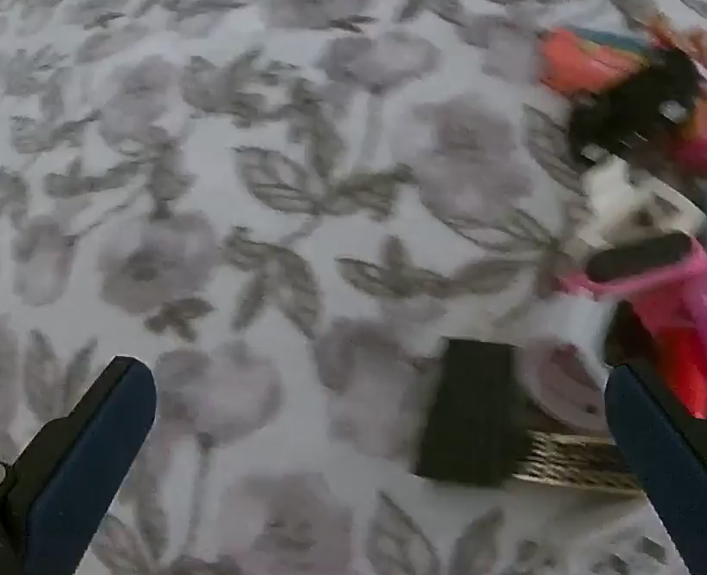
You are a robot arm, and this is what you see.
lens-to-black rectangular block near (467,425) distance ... 6.6 inches
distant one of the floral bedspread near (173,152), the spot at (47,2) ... the spot at (47,2)
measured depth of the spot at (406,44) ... 10.8 inches
